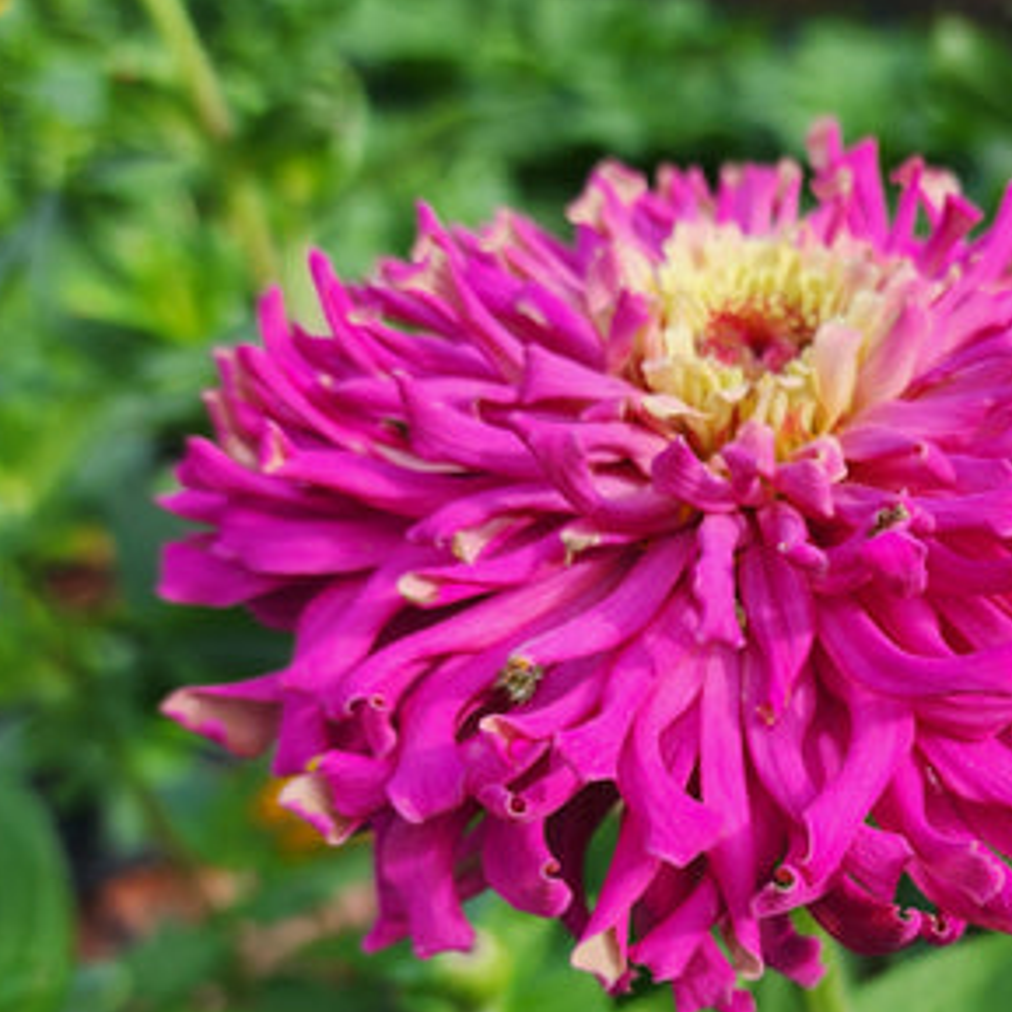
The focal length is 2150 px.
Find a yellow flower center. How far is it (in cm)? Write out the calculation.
Pixel: (761, 334)
Endpoints: (635, 369), (901, 285)
Size in pixels = sqrt((901 - 635)^2 + (369 - 285)^2) = 279 px
Real size: about 2.3 cm
Depth = focal length * real size / size in pixels = 2150 * 2.3 / 279 = 17.7 cm
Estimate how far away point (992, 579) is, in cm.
15.3
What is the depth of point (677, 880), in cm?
15.5
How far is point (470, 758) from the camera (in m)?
0.152
